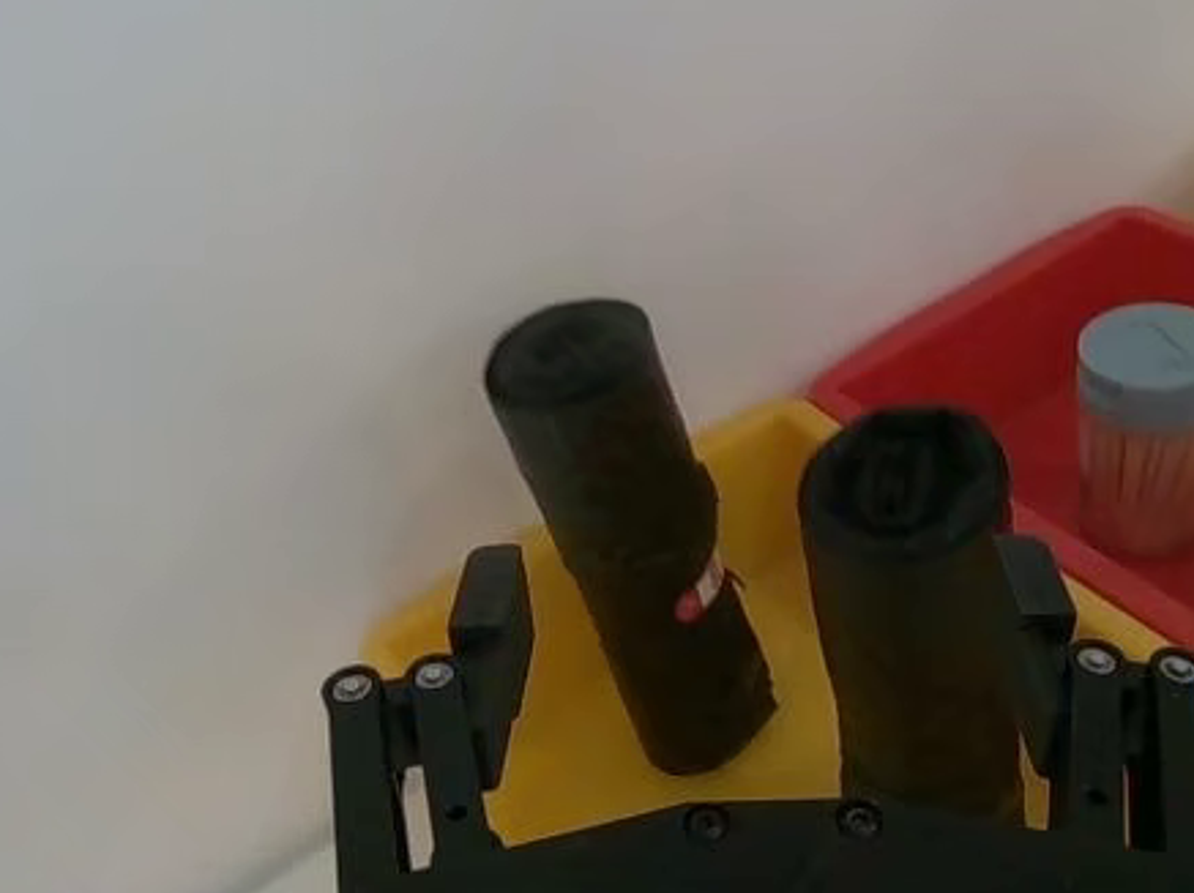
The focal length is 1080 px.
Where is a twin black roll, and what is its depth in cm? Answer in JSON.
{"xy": [580, 391], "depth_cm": 25.5}
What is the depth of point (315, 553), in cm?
32.8
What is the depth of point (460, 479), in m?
0.346
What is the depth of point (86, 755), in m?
0.304
